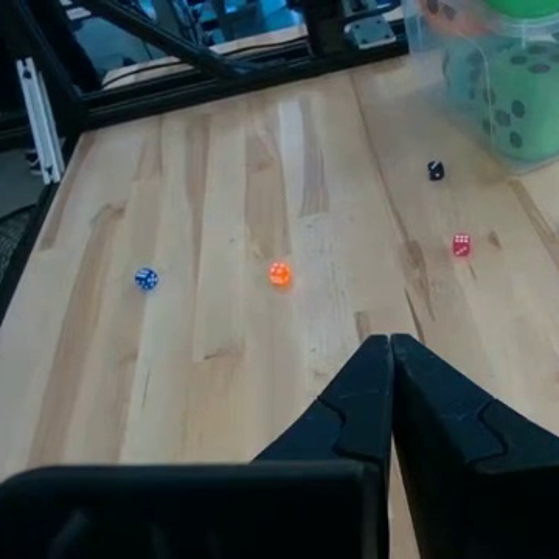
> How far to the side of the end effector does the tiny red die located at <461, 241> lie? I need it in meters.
Around 0.082m to the right.
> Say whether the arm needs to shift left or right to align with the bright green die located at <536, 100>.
The answer is right.
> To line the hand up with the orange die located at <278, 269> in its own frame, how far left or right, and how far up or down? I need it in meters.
Aligning the claw with the orange die located at <278, 269> in gripper coordinates takes 0.072m to the left and 0.093m down.
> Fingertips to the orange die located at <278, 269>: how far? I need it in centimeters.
It's 33.5cm.
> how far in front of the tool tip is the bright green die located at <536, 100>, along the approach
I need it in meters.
0.355m along the approach axis.
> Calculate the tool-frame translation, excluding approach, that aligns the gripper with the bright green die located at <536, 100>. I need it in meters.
The gripper should go 0.147m to the right and 0.045m up.
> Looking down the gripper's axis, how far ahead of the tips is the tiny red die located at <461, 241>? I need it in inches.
I'd say 12.1in.
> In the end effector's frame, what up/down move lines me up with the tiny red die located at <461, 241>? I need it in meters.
The up/down offset of the tiny red die located at <461, 241> from the tool axis, in the tool frame, is 0.066m down.
